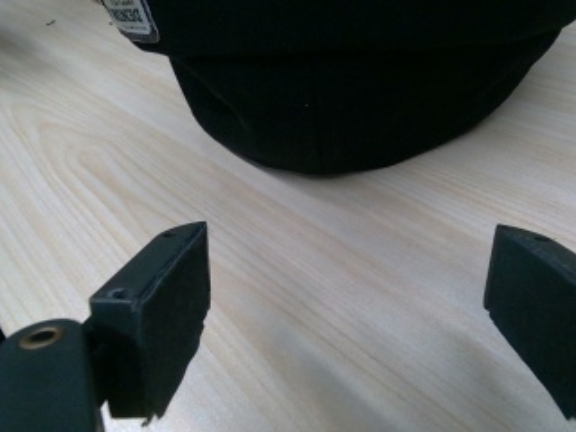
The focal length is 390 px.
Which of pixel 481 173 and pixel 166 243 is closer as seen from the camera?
pixel 166 243

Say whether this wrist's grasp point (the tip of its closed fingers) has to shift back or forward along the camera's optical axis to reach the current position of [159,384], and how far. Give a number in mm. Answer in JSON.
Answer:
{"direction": "back", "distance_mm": 40}

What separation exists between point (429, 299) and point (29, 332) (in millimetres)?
104

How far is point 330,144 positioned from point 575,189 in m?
0.09

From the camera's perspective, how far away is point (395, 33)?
0.11 meters

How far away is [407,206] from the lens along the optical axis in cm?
14.6

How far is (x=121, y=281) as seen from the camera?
0.07 m

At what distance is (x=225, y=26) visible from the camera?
11.0 centimetres

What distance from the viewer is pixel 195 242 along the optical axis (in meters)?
0.09

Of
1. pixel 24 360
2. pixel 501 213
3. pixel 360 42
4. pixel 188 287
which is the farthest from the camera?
pixel 501 213

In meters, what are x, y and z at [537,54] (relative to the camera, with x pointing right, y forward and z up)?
(0.088, 0.133, 0.057)

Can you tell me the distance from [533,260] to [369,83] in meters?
0.07

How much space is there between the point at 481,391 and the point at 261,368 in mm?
64

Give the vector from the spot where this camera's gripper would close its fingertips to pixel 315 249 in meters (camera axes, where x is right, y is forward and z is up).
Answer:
(-0.005, 0.032, -0.006)

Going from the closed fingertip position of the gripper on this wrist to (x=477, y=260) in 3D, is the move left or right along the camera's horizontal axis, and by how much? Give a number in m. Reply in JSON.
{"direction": "right", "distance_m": 0.048}

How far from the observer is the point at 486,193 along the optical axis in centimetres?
14.1

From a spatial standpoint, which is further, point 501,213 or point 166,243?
point 501,213

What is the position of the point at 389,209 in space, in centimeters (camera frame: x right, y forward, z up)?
(3.9, 14.7, 0.2)

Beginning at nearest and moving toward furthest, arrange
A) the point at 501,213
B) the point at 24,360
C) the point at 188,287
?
the point at 24,360 → the point at 188,287 → the point at 501,213

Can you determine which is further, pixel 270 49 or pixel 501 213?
pixel 501 213

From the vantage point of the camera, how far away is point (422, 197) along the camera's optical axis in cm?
14.7

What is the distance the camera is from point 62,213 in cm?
19.0

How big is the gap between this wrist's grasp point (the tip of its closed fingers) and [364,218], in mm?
38

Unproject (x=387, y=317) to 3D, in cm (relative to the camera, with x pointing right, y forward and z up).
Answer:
(3.2, 12.2, -3.2)

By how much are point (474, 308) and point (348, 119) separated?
0.07m

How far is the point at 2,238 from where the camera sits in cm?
18.9
